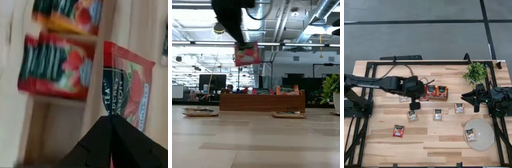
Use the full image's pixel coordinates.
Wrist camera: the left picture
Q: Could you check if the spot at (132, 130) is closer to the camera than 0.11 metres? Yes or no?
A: yes
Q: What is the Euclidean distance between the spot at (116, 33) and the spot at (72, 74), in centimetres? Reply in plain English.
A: The spot at (116, 33) and the spot at (72, 74) sit about 9.2 centimetres from each other.
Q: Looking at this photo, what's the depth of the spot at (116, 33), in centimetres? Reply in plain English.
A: The estimated depth of the spot at (116, 33) from the camera is 29.8 centimetres.
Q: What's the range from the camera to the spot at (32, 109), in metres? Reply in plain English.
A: The spot at (32, 109) sits 0.260 metres from the camera.
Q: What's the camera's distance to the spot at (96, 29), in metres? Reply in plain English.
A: The camera sees the spot at (96, 29) at a depth of 0.273 metres.
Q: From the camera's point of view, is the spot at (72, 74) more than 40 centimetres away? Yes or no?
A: no
